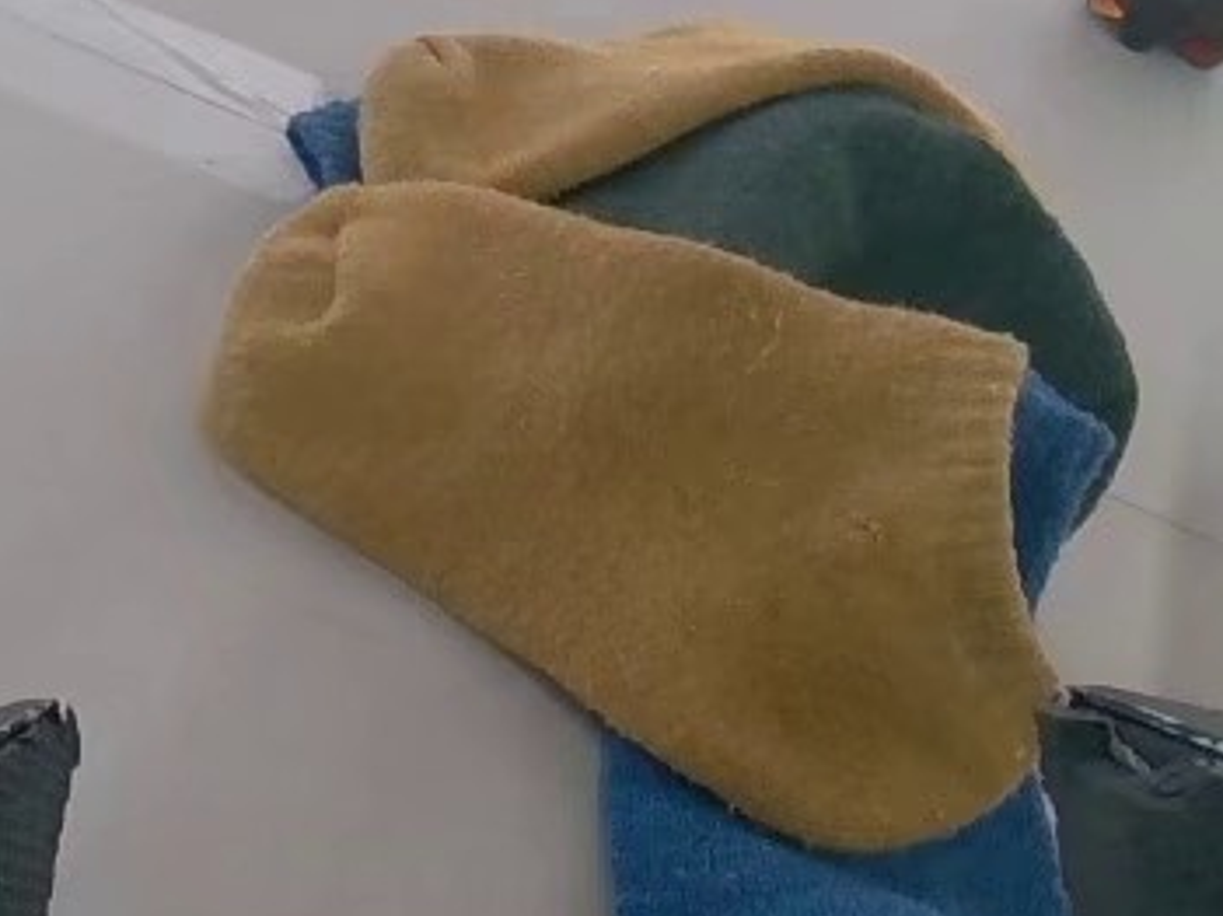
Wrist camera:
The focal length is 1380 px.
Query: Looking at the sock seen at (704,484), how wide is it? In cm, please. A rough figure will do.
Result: Looks like 8 centimeters.
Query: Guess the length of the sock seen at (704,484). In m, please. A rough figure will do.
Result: My estimate is 0.15 meters.
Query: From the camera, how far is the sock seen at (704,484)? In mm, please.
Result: Somewhere near 227 millimeters.
